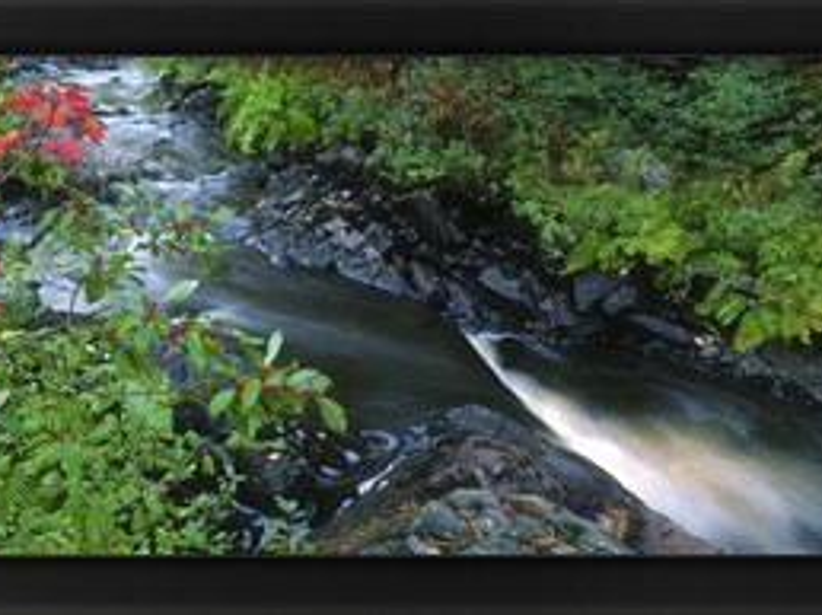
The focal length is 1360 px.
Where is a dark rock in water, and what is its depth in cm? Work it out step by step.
Pixel: (498, 501)
Edges: (317, 530), (718, 549)
Apparent size = sqrt((718 - 317)^2 + (549 - 530)^2) = 401 px
Physical size ≈ 147.5 cm
Depth = focal length * physical size / apparent size = 1360 * 147.5 / 401 = 500.2 cm
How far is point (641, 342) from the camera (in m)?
5.177
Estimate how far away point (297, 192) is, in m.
5.281
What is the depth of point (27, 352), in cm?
461.9
